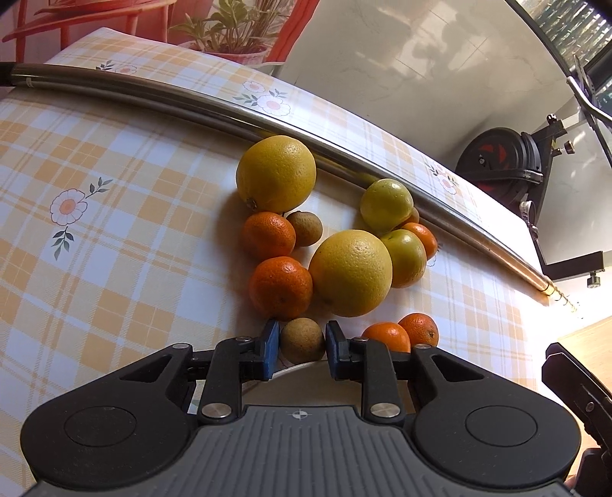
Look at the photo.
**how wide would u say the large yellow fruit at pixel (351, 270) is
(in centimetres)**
5.2 centimeters

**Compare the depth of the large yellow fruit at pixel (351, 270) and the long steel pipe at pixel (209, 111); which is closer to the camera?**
The large yellow fruit

